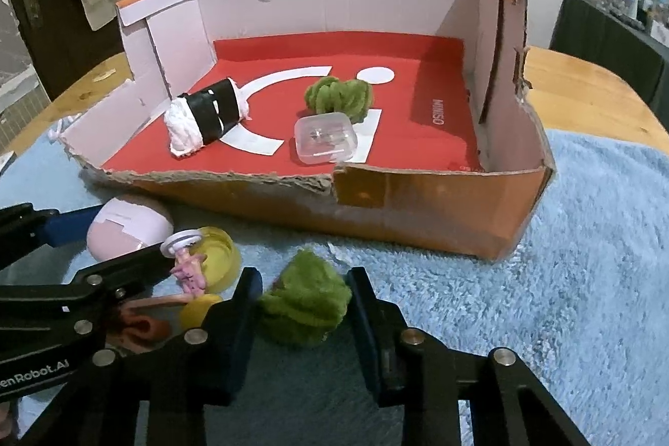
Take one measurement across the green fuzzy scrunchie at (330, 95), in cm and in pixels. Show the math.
Physical size ≈ 4.2 cm
Edges: (307, 89), (370, 105)
Apparent size = √((370 - 307)² + (105 - 89)²) = 65 px
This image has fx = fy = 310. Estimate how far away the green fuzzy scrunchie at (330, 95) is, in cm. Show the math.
Depth = focal length · physical size / apparent size = 310 · 4.2 / 65 = 20.0 cm
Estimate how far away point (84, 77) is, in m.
0.497
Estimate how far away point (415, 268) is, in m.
0.123
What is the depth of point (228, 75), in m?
0.294
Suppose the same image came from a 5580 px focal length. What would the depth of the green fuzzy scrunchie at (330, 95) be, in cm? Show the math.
Depth = focal length · physical size / apparent size = 5580 · 4.2 / 65 = 360.6 cm
